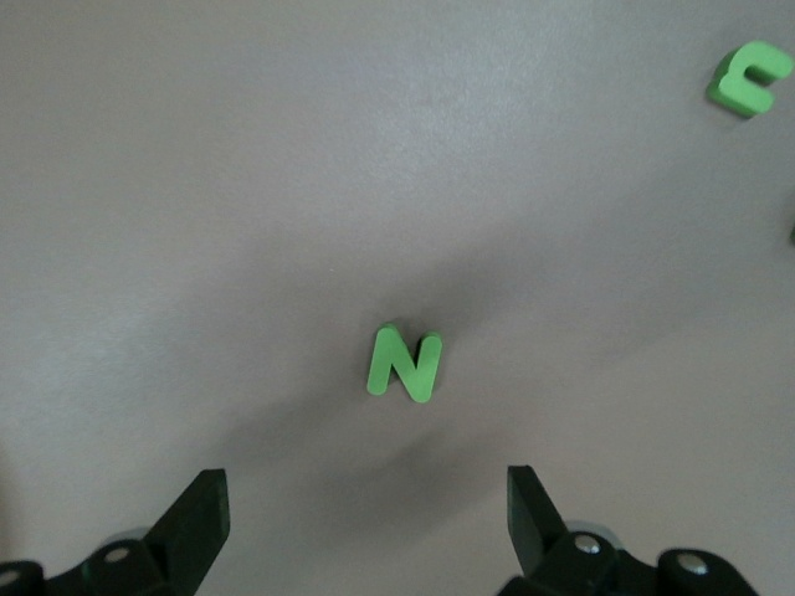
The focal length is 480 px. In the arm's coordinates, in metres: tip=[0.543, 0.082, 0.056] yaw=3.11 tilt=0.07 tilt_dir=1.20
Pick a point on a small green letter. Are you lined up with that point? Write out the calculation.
Small green letter: at (390, 354)
Going straight down, the gripper lands at: (378, 403)
Gap right in the image ≈ 0.006 m
Gap up in the image ≈ 0.025 m
Image right, in the arm's axes = (cos(yaw), sin(yaw)) = (cos(3.11), sin(3.11)) = (-1.000, 0.032)
Image up, in the arm's axes = (-sin(yaw), cos(yaw)) = (-0.032, -1.000)
Move = gap right × image right + gap up × image up = 0.006 × (-1.000, 0.032) + 0.025 × (-0.032, -1.000) = (-0.007, -0.025) m
New position = tip + move = (0.543, 0.082) + (-0.007, -0.025) = (0.536, 0.057) m
Distance to move = √((-0.007)² + (-0.025)²) = 0.026 m
Lined up (within 0.02 m)? 0.026 ≥ 0.02, so no
